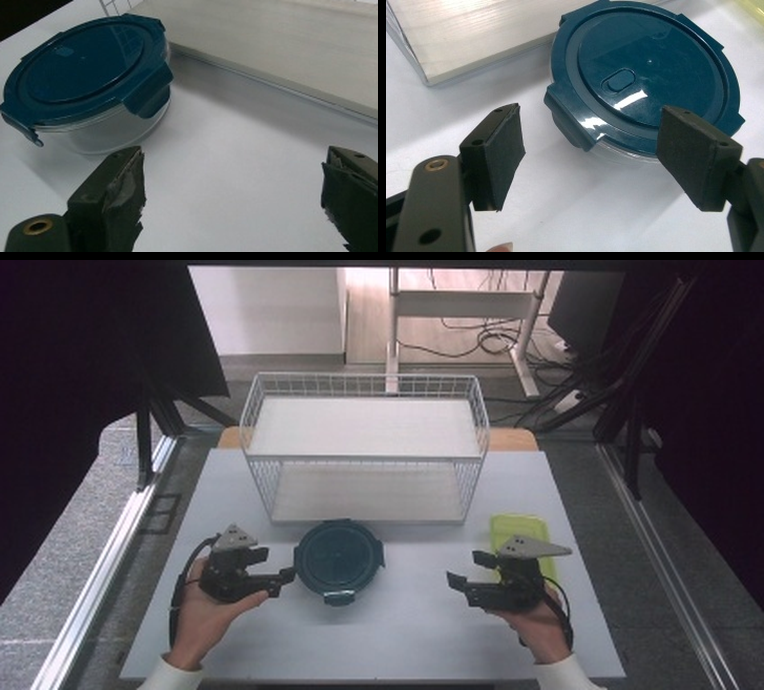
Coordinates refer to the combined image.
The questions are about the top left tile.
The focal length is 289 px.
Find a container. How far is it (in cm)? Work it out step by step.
Pixel: (88, 71)
Edge pixels: (0, 105), (171, 72)
Size in pixels = √((171 - 0)² + (105 - 72)²) = 174 px
Real size ≈ 14.2 cm
Distance from the camera = focal length · real size / size in pixels = 289 · 14.2 / 174 = 23.6 cm
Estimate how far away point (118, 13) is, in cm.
45.1
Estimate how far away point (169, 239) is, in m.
0.209
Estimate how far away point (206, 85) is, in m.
0.307
